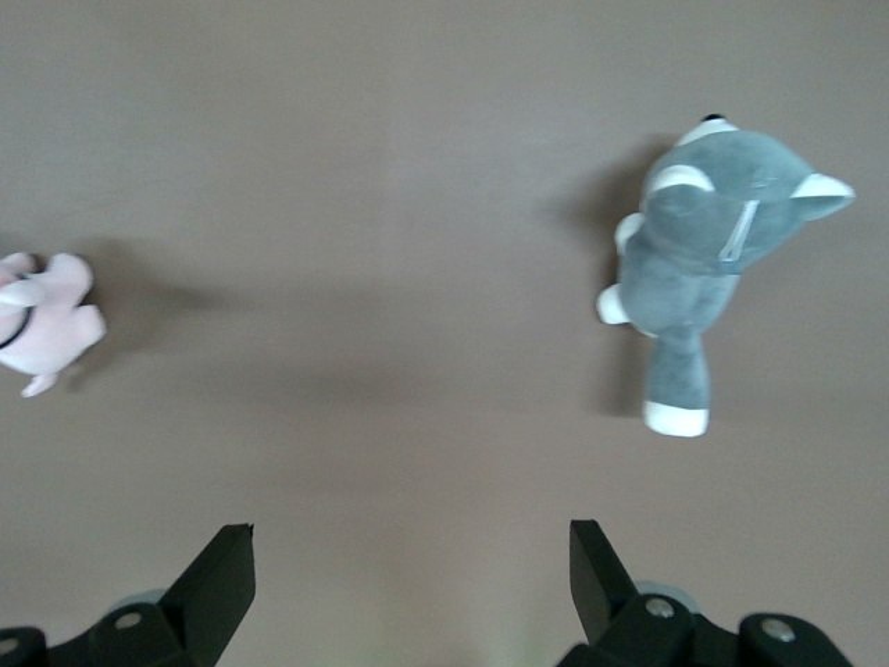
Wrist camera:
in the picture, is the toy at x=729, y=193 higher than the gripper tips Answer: yes
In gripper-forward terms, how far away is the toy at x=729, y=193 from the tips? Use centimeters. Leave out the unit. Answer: 23.7
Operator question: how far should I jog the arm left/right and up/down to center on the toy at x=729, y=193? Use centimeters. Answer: 21.7 right, 13.6 up
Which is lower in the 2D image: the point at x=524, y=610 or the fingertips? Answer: the point at x=524, y=610
